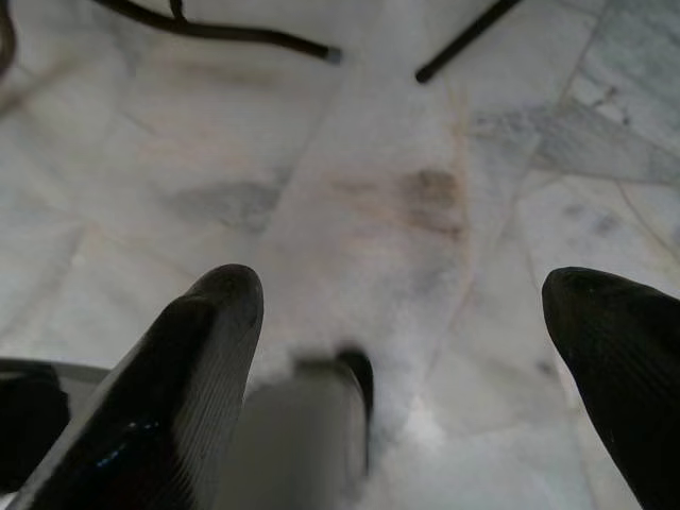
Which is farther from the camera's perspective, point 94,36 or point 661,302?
point 94,36

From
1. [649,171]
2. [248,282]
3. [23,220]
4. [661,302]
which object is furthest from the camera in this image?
[23,220]

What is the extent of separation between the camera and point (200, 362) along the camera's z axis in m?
0.064

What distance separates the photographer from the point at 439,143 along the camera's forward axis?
660mm

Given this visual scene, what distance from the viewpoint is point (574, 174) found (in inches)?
25.15

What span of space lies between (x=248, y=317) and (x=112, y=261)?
711 millimetres

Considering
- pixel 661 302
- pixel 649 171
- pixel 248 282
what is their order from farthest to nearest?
1. pixel 649 171
2. pixel 248 282
3. pixel 661 302

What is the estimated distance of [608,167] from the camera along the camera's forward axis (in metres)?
0.636

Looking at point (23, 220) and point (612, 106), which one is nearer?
point (612, 106)

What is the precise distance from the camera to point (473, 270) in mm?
636

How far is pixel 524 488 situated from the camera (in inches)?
23.60

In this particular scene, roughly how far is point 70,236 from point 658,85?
0.980m

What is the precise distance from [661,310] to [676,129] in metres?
0.742

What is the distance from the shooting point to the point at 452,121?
0.662 metres

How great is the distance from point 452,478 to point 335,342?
0.256 metres

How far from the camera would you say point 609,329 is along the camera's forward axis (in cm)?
7.4

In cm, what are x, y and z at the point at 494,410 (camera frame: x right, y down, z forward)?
(22.0, 23.5, 61.2)

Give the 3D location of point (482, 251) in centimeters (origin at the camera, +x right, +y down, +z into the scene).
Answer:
(21.0, 0.5, 63.7)

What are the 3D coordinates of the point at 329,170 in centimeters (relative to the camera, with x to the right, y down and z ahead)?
(-1.9, -12.2, 67.2)

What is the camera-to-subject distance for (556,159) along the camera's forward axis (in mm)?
643

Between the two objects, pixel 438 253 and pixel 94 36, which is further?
pixel 94 36

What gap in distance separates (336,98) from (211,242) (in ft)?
1.002

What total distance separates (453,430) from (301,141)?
49.5 centimetres
